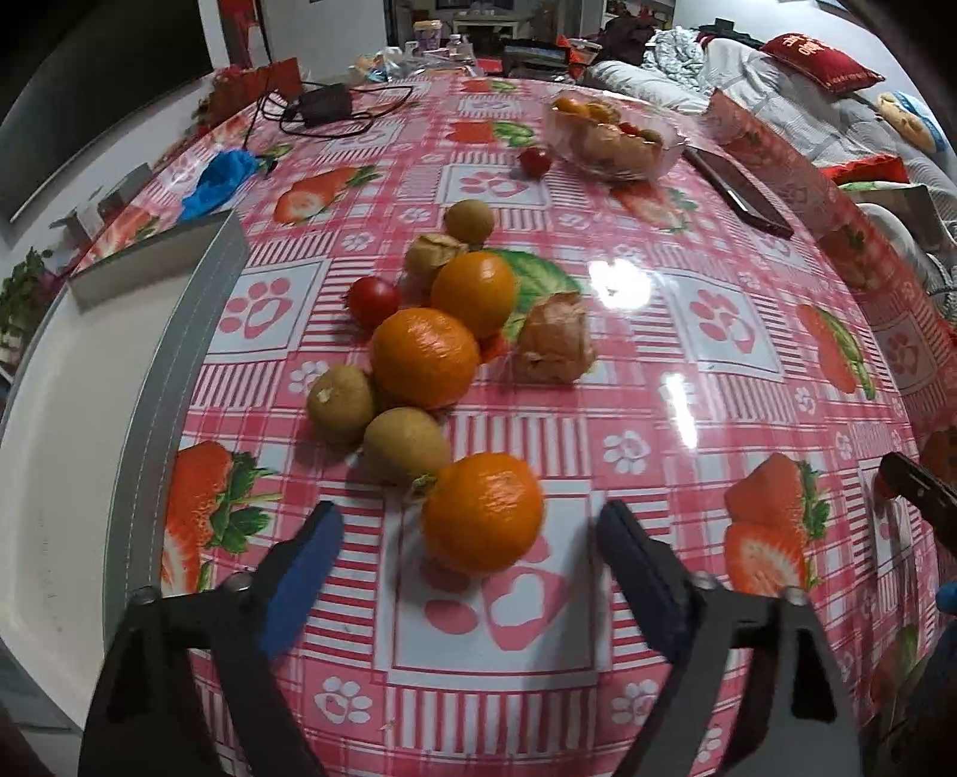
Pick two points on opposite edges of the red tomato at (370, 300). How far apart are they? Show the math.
Actual size ≈ 2.3 cm
Endpoints: (351, 317), (392, 282)
Size in pixels = √((392 − 351)² + (317 − 282)²) = 54 px
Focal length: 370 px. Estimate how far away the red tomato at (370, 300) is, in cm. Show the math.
Distance = focal length × actual size ÷ size in pixels = 370 × 2.3 ÷ 54 = 15.8 cm
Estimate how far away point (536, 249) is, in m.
0.184
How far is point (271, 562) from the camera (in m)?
0.073
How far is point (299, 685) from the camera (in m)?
0.088
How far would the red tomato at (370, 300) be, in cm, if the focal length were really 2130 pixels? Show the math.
Distance = focal length × actual size ÷ size in pixels = 2130 × 2.3 ÷ 54 = 90.7 cm
